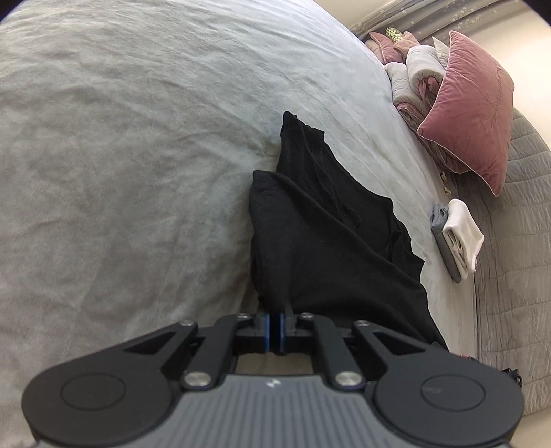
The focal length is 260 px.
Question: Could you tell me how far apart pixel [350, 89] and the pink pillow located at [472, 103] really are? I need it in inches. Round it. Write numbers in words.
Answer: Twenty-one inches

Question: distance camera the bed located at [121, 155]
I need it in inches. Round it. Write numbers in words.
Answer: Six inches

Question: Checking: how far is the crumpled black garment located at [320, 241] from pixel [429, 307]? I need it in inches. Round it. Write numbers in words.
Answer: Fourteen inches

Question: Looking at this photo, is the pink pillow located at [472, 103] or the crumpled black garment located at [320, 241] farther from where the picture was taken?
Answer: The pink pillow

